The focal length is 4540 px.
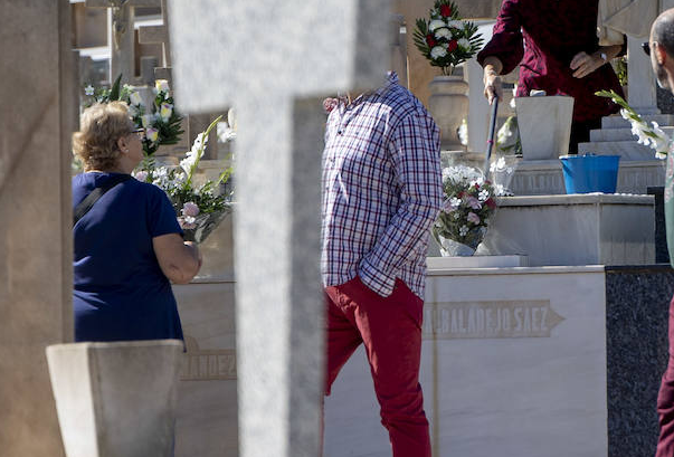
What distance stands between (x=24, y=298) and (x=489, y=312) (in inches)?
247

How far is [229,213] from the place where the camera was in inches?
721

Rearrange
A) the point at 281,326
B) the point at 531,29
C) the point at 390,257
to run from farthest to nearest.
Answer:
1. the point at 531,29
2. the point at 390,257
3. the point at 281,326

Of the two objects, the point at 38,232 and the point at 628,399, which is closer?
the point at 38,232

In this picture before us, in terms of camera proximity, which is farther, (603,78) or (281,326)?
(603,78)

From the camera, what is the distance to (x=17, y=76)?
10.5 meters

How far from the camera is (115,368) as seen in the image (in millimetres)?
9129

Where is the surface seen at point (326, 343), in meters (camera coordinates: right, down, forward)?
(-0.03, 0.35, 13.71)

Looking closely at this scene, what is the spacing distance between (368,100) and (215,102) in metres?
5.84

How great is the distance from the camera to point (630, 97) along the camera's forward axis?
77.7 feet

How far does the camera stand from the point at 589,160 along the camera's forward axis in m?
17.7

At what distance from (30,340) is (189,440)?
266 inches

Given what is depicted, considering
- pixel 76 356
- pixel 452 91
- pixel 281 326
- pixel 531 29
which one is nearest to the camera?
pixel 281 326

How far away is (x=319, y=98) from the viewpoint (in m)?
7.15

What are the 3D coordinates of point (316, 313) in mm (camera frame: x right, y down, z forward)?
(-32, 133, 7138)

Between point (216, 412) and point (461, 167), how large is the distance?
1832mm

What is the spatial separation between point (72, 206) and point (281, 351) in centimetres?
404

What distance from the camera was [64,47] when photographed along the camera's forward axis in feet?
34.9

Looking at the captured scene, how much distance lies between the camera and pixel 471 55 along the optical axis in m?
24.5

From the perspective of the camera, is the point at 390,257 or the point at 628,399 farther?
the point at 628,399

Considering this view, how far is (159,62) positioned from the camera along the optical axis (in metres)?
40.9

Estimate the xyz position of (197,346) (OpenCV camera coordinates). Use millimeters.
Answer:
(-533, 452, 17355)

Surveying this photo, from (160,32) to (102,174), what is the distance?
2850 cm
